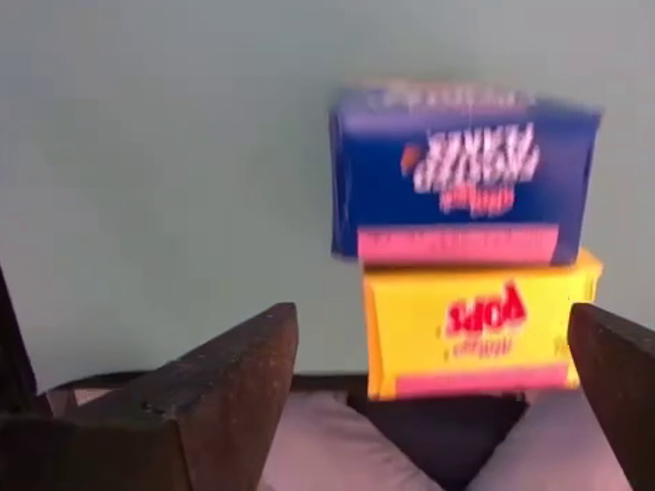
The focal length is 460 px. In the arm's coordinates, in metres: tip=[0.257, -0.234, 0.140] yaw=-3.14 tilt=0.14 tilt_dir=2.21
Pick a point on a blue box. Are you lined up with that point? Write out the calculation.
Blue box: pixel (463, 171)
Where the gripper would land: (417, 254)
Offset right in the image ≈ 0.013 m
Offset up in the image ≈ 0.025 m
Image right, in the arm's axes = (cos(yaw), sin(yaw)) = (cos(-3.14), sin(-3.14)) = (-1.000, -0.002)
Image up, in the arm's axes = (-sin(yaw), cos(yaw)) = (0.002, -1.000)
Move = offset right × image right + offset up × image up = 0.013 × (-1.000, -0.002) + 0.025 × (0.002, -1.000) = (-0.013, -0.025) m
New position = tip + move = (0.257, -0.234) + (-0.013, -0.025) = (0.244, -0.259) m
Length of the move = √((-0.013)² + (-0.025)²) = 0.028 m
Lined up (within 0.02 m)? 0.028 ≥ 0.02, so no
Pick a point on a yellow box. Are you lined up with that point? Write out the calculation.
Yellow box: pixel (481, 324)
Where the gripper would land: (417, 254)
Offset right in the image ≈ 0.019 m
Offset up in the image ≈ -0.022 m
Image right, in the arm's axes = (cos(yaw), sin(yaw)) = (cos(-3.14), sin(-3.14)) = (-1.000, -0.002)
Image up, in the arm's axes = (-sin(yaw), cos(yaw)) = (0.002, -1.000)
Move = offset right × image right + offset up × image up = 0.019 × (-1.000, -0.002) + (-0.022) × (0.002, -1.000) = (-0.019, 0.022) m
New position = tip + move = (0.257, -0.234) + (-0.019, 0.022) = (0.238, -0.212) m
Length of the move = √((-0.019)² + 0.022²) = 0.029 m
Lined up (within 0.02 m)? 0.029 ≥ 0.02, so no
